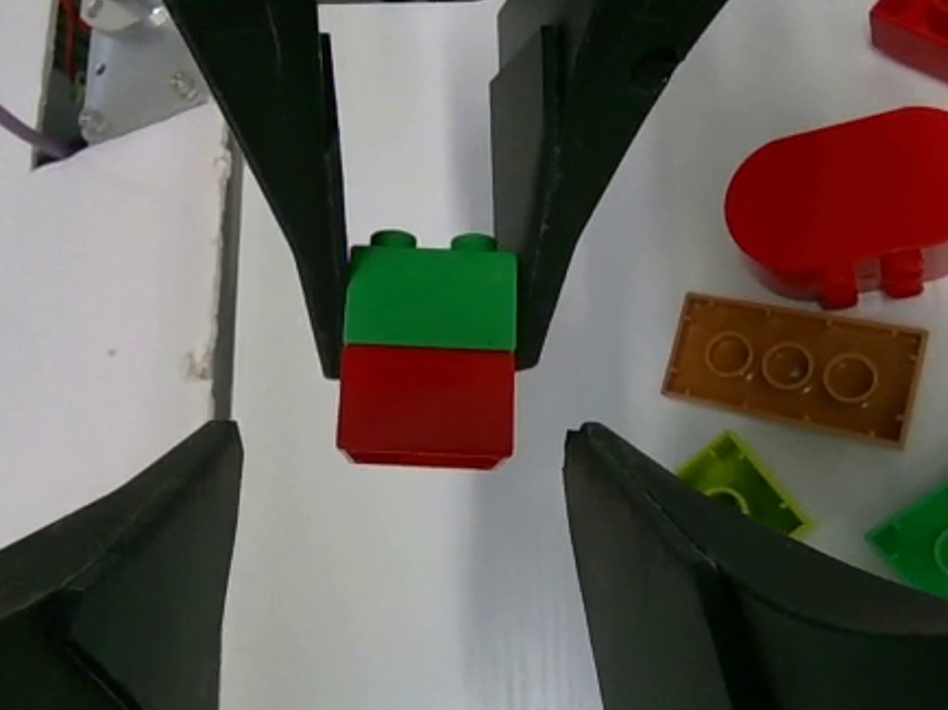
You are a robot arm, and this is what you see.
> To slide the red rounded lego at (859, 192) toward the centre of the photo, which side of it should I push, left or right?
right
> Fill the blank with left or right so the sentence is incorrect for the camera view: 'The gripper is not to the ___ of the red rounded lego at (859, 192).'
left
> Panning which way, right or left, would be a mistake if you want the brown plate at (790, 369) centred in the shot?
left
